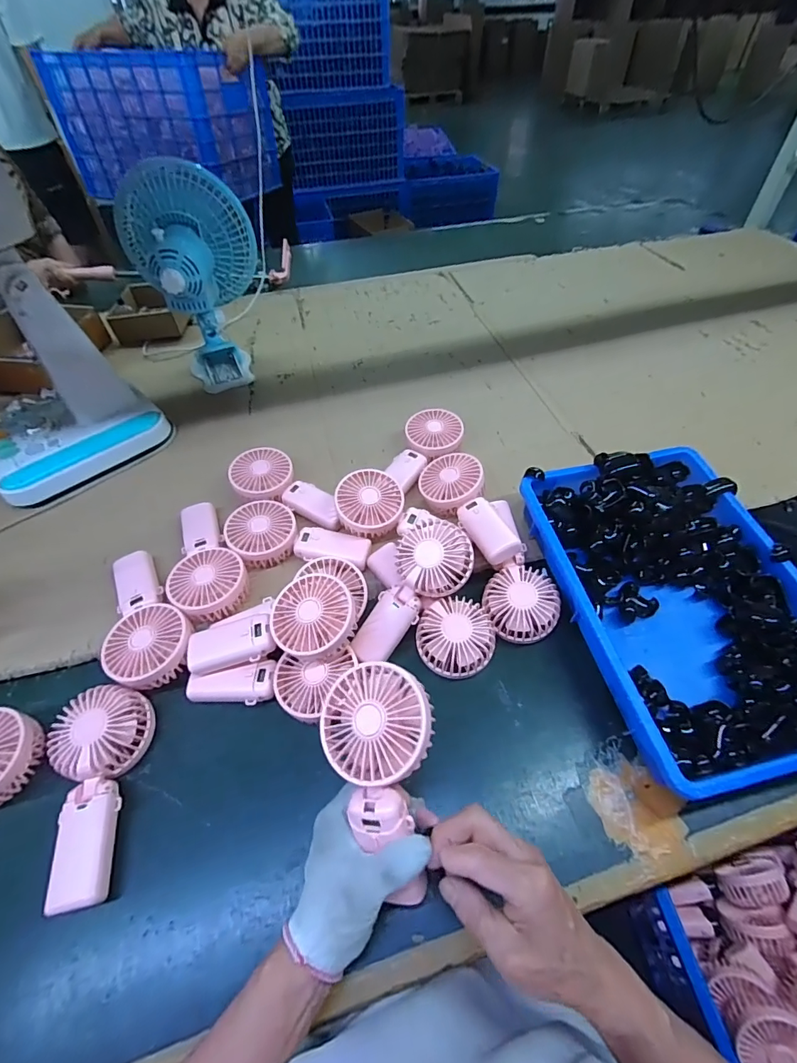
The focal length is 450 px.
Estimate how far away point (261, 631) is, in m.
0.448
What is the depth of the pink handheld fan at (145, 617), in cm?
52.6
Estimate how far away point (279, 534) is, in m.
0.564
